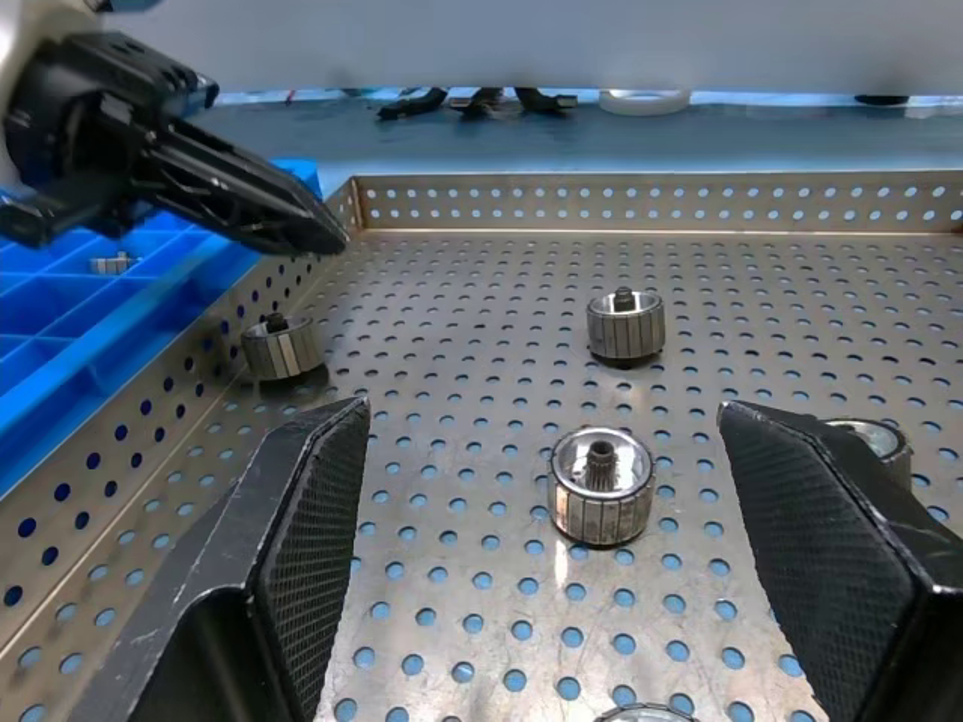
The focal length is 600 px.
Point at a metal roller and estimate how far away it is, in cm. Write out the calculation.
Position in the image: (626, 319)
Endpoints: (587, 324), (664, 324)
Apparent size = 664 − 587 = 77 px
Real size ≈ 3.5 cm
Depth = focal length × real size / apparent size = 600 × 3.5 / 77 = 27.3 cm
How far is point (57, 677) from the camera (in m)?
0.174
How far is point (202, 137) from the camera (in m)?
0.236
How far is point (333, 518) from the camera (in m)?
0.083
